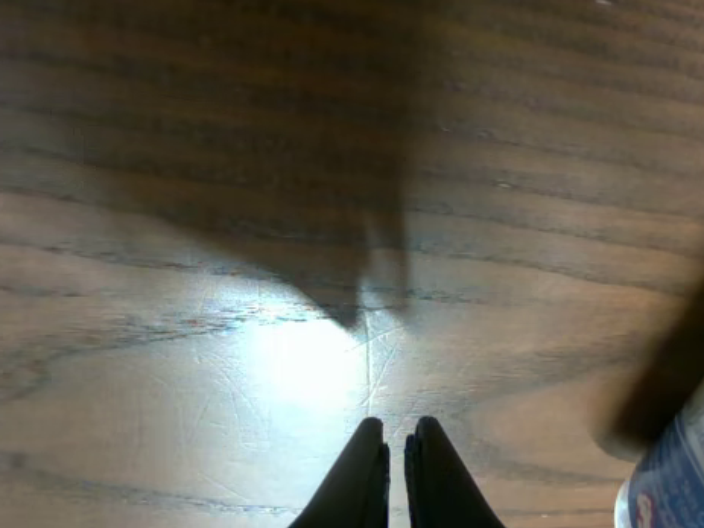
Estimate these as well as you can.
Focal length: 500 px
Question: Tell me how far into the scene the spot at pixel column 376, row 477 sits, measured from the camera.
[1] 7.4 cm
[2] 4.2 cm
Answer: 1

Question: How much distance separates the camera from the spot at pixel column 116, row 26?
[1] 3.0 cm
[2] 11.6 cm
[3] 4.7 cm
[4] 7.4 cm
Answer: 4

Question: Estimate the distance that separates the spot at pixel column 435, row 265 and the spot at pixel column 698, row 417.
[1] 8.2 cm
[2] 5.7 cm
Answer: 1

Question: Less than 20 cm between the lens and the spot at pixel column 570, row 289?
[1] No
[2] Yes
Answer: 2

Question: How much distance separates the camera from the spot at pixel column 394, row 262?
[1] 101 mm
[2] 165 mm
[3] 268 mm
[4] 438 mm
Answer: 1

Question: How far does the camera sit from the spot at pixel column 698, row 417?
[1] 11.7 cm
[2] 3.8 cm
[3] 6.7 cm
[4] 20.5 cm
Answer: 1

